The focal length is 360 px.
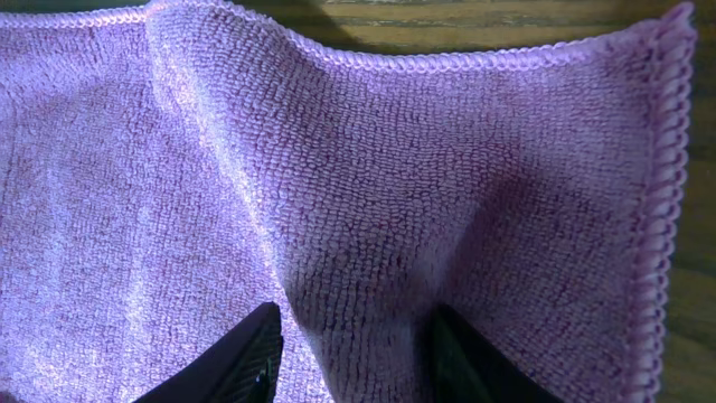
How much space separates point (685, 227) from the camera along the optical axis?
82 millimetres

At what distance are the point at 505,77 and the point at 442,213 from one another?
38 mm

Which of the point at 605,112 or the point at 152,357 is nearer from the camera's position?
the point at 605,112

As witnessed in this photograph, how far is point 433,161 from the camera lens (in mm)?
96

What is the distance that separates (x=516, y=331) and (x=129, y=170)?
0.423 ft

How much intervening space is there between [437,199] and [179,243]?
0.271 feet

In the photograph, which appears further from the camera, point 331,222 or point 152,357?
point 152,357

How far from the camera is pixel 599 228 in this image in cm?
8.7

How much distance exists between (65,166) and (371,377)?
0.130 metres

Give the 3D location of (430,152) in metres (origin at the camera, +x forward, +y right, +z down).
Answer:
(0.096, 0.020, -0.013)

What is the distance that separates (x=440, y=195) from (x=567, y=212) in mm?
31

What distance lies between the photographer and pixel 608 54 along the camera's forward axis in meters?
0.086

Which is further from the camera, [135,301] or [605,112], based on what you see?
[135,301]

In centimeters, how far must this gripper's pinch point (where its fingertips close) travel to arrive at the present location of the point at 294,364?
2.1

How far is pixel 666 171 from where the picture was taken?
82mm

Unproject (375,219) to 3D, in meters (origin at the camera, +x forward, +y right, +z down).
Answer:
(0.093, 0.005, 0.005)

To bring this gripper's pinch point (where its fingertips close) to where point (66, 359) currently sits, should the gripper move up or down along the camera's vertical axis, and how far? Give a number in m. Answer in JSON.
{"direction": "down", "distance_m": 0.023}

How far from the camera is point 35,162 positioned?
0.135 m

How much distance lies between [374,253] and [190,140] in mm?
72

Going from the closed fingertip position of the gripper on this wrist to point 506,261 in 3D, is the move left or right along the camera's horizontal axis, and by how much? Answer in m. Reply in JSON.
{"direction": "right", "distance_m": 0.039}

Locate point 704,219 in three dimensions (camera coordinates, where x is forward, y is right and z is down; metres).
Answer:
(0.081, 0.079, 0.005)

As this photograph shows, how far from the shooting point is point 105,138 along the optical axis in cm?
12.6

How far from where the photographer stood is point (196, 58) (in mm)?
103

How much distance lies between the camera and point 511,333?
0.091m

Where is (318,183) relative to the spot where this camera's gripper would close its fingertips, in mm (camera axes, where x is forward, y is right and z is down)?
(0, -9, -39)
